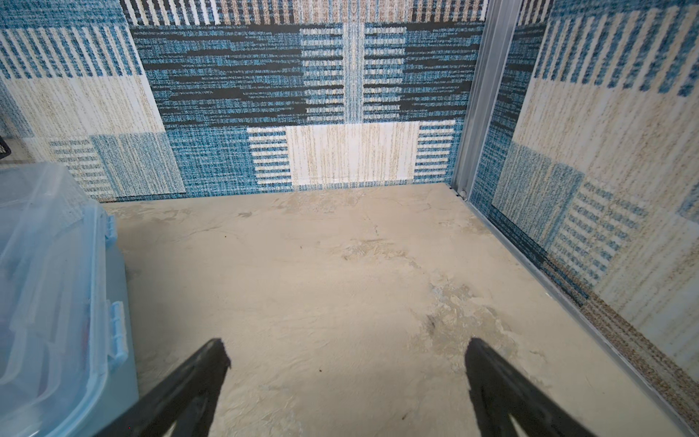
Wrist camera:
1. How far away along the pointing direction is the lid at 54,333 from the gripper fingertips?
A. 17 mm
B. 35 mm
B. 35 mm
2. left or right for the lid at 54,333
A. right
B. left
B. left
